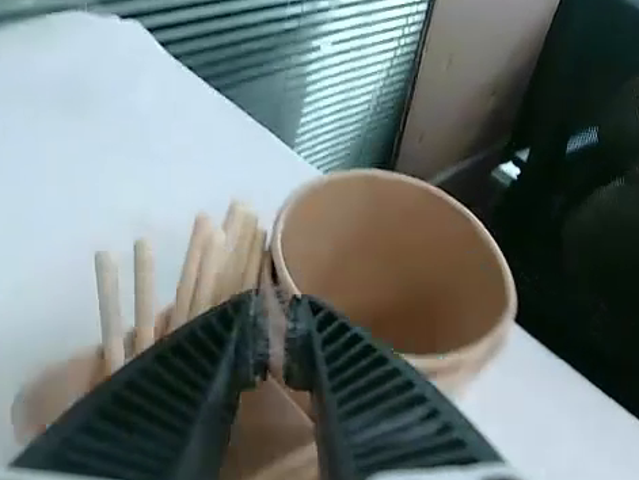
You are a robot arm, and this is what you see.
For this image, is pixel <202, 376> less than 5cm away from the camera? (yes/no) No.
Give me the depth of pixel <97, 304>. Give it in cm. Somewhere near 36.7cm.
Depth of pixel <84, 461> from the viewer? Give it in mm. I'd estimate 84mm.
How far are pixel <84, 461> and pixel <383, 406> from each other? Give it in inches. I'd say 1.7in.
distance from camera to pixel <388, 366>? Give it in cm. Roughly 10.8cm.
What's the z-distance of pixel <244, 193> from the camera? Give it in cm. It's roughly 46.2cm from the lens.
